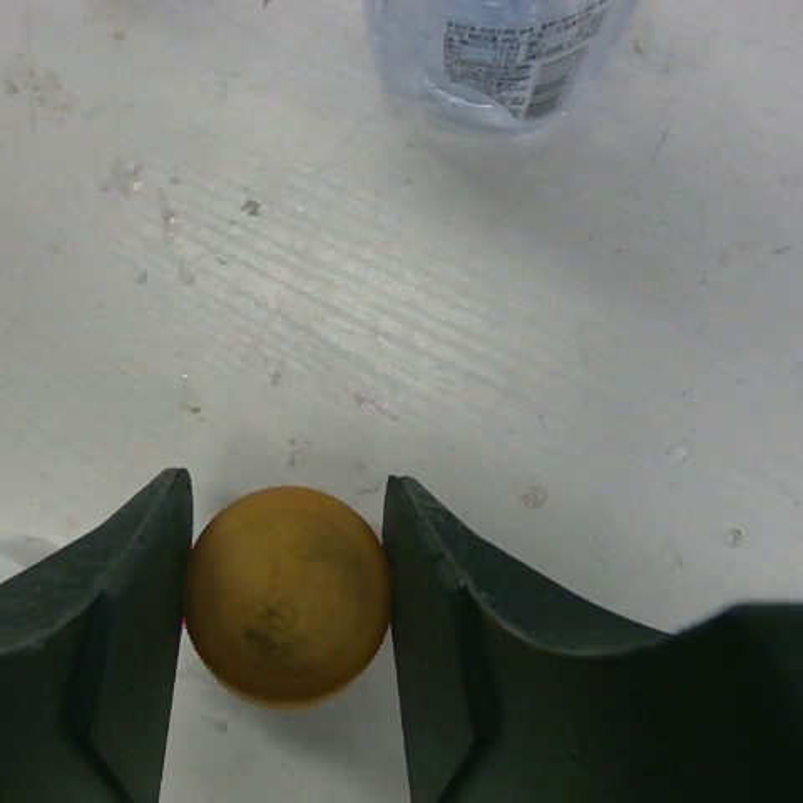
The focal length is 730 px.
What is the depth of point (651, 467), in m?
0.16
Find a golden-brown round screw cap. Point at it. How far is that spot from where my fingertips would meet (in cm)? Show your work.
Where the fingertips would meet: pixel (287, 490), depth ≈ 14.9 cm
Golden-brown round screw cap: pixel (285, 584), depth ≈ 12.5 cm
Ahead = object depth - fingertip depth = 12.5 - 14.9 = -2.4 cm
Right of the fingertips ≈ 0.0 cm
Down from the fingertips ≈ 1.3 cm
Straight-line distance = sqrt(ahead^2 + right^2 + down^2) = sqrt((-2.4)^2 + 0.0^2 + 1.3^2) = 2.7 cm
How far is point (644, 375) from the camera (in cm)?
16.1
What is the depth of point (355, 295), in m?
0.17
